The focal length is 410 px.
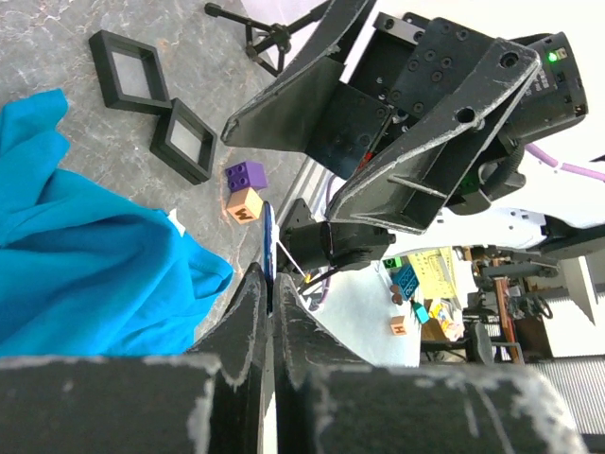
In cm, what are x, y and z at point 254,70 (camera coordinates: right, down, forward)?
(-7.7, -24.8, 64.3)

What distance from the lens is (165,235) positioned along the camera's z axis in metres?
0.23

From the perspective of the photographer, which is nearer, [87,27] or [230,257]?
[87,27]

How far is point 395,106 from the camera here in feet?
0.78

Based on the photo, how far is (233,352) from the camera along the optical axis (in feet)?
0.25

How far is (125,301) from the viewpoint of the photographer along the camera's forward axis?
22.1 centimetres

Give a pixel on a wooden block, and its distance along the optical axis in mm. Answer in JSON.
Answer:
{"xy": [245, 204], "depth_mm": 485}

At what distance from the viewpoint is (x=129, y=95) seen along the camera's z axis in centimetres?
39.7

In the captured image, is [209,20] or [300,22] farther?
[300,22]

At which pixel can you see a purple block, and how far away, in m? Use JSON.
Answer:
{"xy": [245, 175], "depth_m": 0.499}

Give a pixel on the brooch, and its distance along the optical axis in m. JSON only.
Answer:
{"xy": [269, 241], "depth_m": 0.137}

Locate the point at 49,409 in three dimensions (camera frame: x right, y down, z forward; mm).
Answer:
(-19, 14, 29)

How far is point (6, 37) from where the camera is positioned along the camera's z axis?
301 millimetres

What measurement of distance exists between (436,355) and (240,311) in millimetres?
3276

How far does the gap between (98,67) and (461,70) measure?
31.8cm

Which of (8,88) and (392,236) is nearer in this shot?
(8,88)

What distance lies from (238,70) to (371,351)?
0.54 metres

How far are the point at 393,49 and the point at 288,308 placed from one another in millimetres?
197

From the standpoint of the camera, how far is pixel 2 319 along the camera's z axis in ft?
0.76

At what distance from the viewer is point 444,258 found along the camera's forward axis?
42.18 inches
